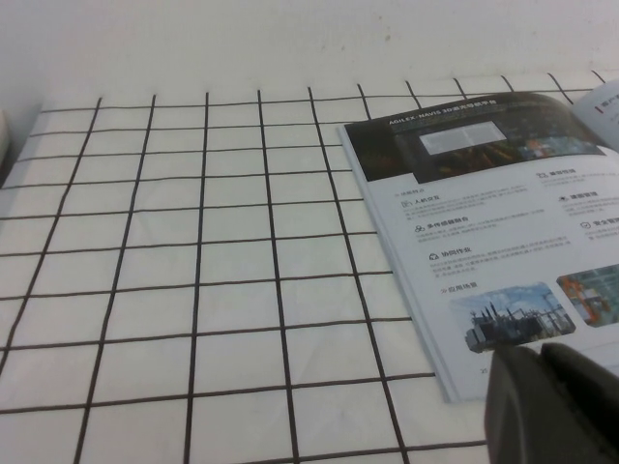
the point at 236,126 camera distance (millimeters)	507
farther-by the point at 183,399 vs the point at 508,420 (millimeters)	200
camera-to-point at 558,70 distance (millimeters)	585
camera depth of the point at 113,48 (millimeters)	497
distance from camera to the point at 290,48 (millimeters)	519
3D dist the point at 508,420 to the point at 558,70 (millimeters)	571
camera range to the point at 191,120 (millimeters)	512
